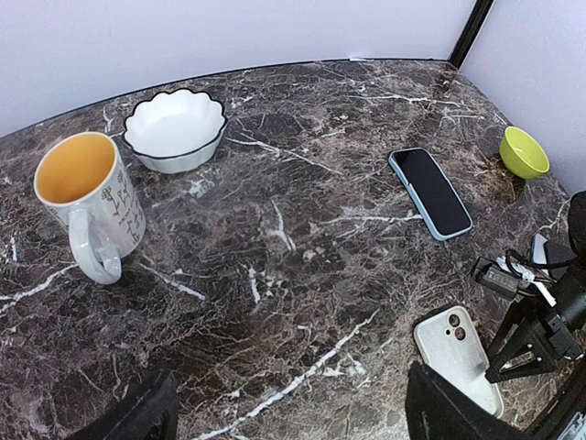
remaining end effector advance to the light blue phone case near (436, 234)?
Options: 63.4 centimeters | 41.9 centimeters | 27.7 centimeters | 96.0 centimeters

27.7 centimeters

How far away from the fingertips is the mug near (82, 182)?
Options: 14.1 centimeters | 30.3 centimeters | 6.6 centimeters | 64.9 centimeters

30.3 centimeters

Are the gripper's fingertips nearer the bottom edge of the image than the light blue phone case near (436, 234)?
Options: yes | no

yes

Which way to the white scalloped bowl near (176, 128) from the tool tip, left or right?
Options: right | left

left

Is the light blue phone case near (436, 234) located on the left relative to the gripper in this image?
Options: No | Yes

No

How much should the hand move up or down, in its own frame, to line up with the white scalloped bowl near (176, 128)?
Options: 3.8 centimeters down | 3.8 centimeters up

3.8 centimeters up

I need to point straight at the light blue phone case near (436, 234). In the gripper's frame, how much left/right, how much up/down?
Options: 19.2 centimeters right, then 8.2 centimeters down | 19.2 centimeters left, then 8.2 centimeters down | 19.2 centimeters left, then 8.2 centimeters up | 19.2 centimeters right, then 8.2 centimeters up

19.2 centimeters right, then 8.2 centimeters down

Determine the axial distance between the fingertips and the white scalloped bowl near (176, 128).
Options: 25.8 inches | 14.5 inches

14.5 inches

